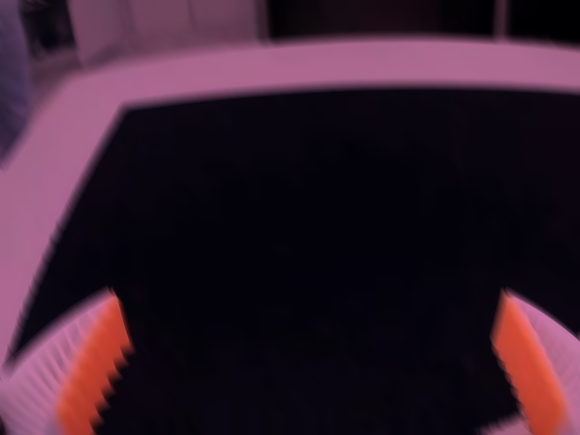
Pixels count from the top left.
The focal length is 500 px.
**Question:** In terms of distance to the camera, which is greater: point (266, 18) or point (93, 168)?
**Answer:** Point (266, 18).

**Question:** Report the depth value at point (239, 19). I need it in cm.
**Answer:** 318.8 cm.

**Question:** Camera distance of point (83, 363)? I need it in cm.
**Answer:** 9.5 cm.

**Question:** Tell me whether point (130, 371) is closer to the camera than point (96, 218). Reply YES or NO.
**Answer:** YES.

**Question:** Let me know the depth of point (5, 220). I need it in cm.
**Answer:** 53.7 cm.

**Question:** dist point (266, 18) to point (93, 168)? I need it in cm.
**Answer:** 101.0 cm.

